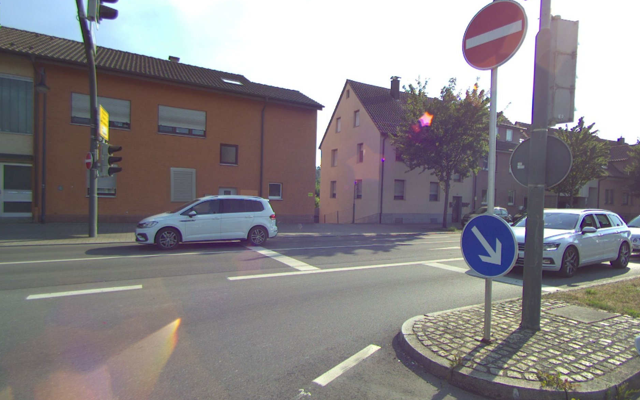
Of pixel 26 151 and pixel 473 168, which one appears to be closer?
pixel 26 151

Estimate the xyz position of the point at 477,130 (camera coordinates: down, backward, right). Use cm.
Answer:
(-394, -1978, 928)

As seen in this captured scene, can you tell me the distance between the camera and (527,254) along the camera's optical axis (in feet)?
11.6

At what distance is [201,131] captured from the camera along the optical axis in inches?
713

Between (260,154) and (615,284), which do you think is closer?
(615,284)

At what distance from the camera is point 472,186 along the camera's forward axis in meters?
27.2

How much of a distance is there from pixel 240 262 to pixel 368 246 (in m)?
5.07

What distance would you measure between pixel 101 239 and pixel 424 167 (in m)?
17.3

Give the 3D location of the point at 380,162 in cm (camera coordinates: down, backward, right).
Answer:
(-248, -2314, 414)

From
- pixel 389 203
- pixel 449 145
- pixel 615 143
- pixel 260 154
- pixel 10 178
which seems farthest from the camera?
pixel 615 143

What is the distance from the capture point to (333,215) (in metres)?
28.5

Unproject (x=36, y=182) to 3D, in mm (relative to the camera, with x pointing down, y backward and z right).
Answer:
(-724, -14787, -12277)

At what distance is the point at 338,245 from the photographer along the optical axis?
11.9 metres

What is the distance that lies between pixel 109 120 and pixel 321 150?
59.0 feet

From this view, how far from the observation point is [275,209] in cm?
1194

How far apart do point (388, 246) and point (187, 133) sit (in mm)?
12054

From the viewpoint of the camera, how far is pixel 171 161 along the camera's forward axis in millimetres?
17347

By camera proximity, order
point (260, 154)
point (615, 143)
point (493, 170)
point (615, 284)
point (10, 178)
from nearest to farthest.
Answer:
point (615, 284)
point (10, 178)
point (260, 154)
point (493, 170)
point (615, 143)

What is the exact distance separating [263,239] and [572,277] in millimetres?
8693

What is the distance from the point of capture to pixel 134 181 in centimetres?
1654

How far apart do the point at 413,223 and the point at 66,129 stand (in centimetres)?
2020

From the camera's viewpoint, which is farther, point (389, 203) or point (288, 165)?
point (389, 203)

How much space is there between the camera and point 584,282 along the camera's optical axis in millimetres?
6130
